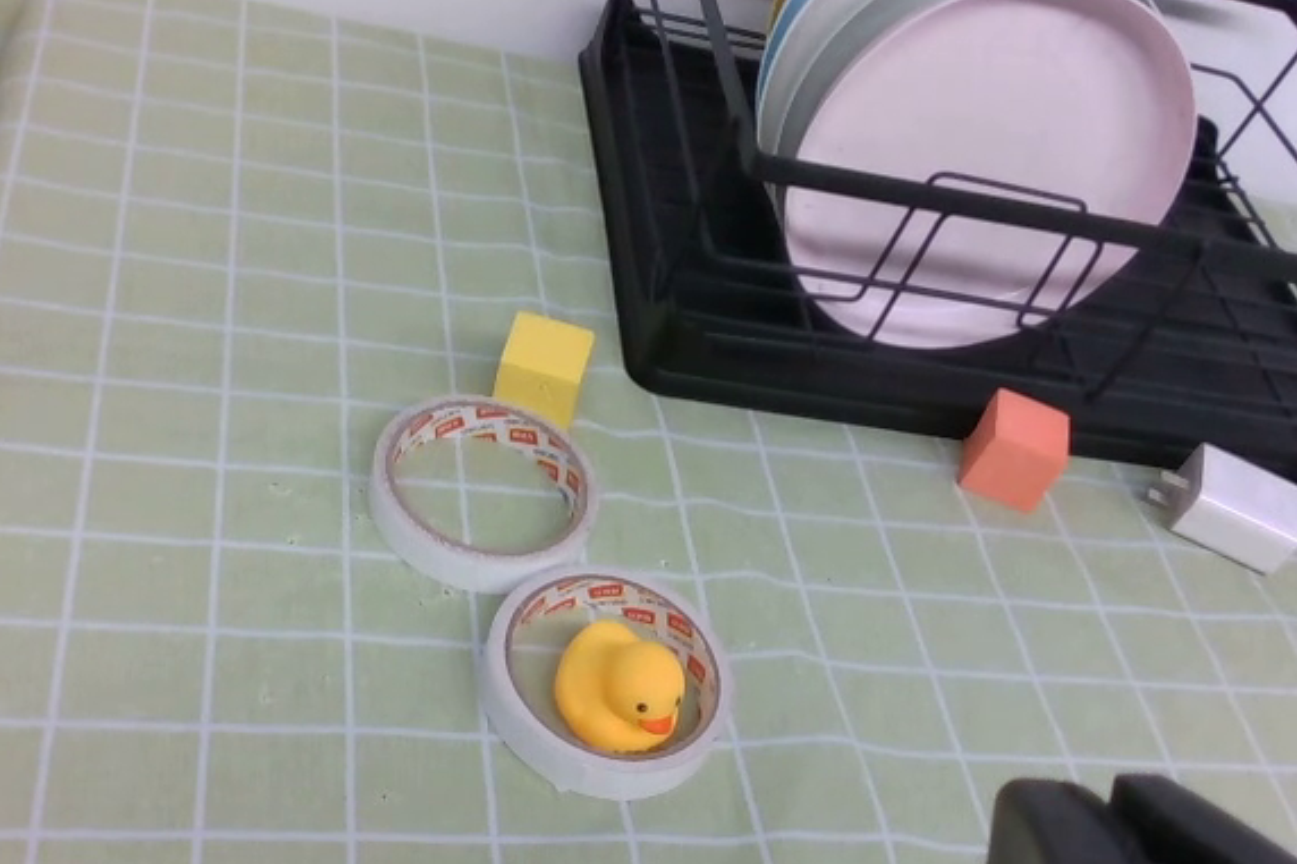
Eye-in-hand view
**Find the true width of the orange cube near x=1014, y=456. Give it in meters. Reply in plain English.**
Somewhere near 0.042 m.

